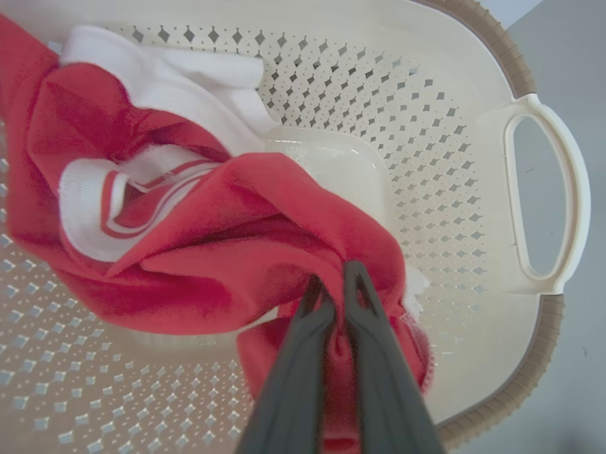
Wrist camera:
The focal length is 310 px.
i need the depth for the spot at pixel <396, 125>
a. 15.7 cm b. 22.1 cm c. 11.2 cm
b
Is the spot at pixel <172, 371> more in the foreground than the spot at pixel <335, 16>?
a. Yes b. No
b
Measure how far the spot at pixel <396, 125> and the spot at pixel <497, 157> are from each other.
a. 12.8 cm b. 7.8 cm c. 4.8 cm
b
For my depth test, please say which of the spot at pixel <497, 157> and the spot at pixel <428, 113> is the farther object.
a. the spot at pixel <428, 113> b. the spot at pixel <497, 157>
a
